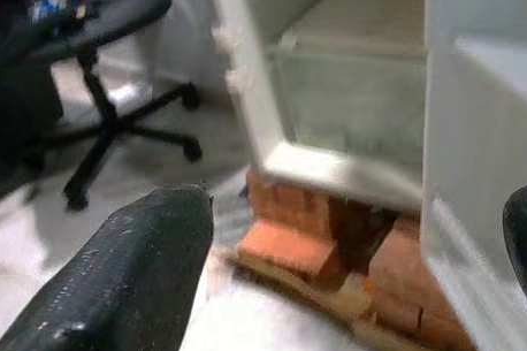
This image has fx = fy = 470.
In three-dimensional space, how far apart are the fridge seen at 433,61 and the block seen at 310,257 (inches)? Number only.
22.9
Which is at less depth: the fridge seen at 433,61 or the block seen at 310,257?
fridge
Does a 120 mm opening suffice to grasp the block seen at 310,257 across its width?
yes
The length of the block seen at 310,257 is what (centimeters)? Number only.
21.7
